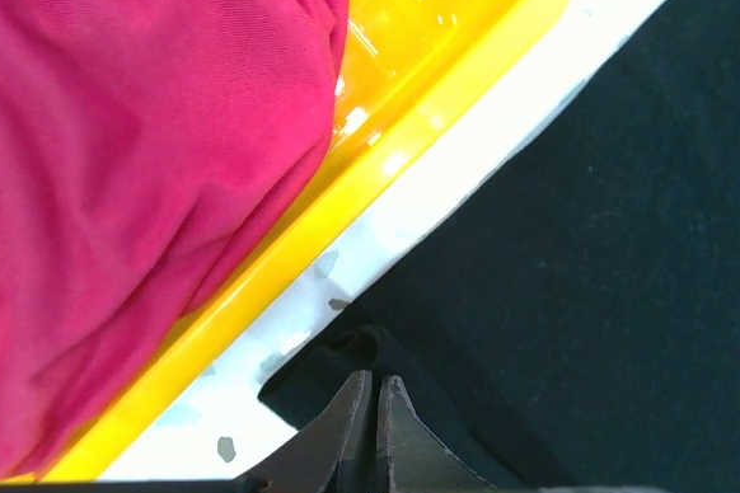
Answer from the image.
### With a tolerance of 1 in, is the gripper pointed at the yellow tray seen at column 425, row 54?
No.

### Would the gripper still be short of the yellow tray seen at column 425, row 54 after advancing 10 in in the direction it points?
No.

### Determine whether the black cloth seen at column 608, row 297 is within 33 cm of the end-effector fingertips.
Yes.

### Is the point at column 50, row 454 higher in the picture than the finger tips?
No.

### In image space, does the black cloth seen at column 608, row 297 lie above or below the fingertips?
Above.

